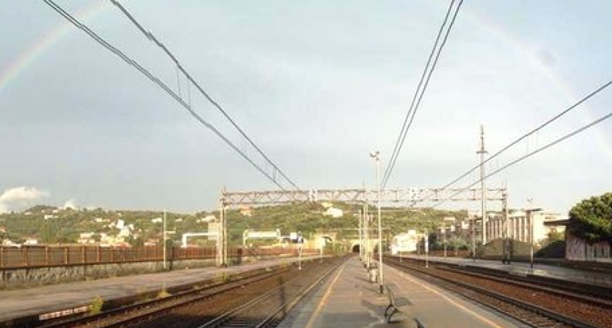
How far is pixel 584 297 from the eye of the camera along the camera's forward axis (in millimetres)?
24742

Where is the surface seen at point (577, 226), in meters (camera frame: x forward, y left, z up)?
(52.32, -21.26, -4.90)

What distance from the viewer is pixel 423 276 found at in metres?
47.6

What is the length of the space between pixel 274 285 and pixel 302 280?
646cm

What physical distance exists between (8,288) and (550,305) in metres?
24.0

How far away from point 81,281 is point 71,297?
14.0 m

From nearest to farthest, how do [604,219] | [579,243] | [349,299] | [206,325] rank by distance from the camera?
[206,325] → [349,299] → [604,219] → [579,243]

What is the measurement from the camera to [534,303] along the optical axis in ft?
76.7

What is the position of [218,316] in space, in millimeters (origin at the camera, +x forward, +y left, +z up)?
(20110, 2690, -4654)

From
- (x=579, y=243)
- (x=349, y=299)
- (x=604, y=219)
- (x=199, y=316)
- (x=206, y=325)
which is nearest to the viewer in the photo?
(x=206, y=325)

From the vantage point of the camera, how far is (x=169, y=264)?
60.8 m

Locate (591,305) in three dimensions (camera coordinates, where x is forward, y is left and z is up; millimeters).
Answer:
(22459, -9580, -4765)

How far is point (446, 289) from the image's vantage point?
31726mm

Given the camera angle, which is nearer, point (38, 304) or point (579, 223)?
point (38, 304)

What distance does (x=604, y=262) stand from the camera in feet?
189

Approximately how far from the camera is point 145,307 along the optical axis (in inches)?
934

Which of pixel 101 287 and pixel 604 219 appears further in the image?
pixel 604 219

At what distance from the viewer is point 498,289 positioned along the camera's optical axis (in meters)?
30.9

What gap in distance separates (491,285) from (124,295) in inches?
721

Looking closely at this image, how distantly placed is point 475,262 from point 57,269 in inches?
1973

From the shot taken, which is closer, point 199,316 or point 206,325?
point 206,325

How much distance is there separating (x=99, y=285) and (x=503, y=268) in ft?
118

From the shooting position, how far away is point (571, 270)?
177ft
